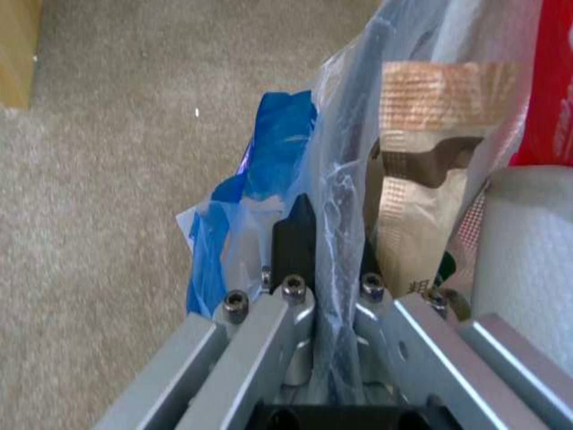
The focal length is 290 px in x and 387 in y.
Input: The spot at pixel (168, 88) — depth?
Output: roughly 450 millimetres
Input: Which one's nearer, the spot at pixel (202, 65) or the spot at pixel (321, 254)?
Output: the spot at pixel (321, 254)
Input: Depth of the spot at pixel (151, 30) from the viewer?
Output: roughly 481 millimetres
